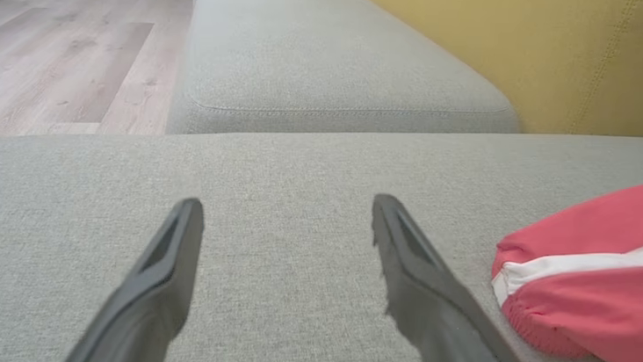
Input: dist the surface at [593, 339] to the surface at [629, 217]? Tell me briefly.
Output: Best guess: 9.0 centimeters.
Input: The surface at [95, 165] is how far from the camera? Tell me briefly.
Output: Looks like 36.8 centimeters.
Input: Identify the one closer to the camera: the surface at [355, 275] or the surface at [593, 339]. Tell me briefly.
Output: Going with the surface at [593, 339].
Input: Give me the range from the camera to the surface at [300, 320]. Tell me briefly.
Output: It's about 24.6 centimeters away.
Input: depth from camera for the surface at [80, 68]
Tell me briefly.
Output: I'd estimate 156.6 centimeters.
